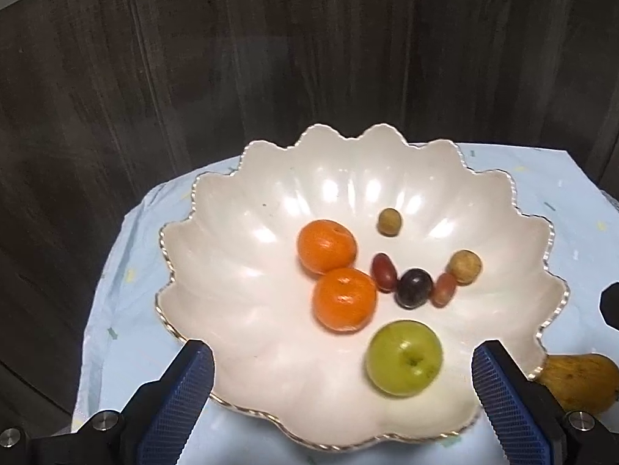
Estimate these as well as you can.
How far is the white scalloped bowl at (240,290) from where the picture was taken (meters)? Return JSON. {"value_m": 0.281}
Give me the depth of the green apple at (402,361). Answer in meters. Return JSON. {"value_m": 0.207}
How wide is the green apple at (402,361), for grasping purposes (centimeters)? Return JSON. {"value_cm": 4.6}
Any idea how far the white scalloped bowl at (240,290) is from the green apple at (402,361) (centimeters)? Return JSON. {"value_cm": 13.9}
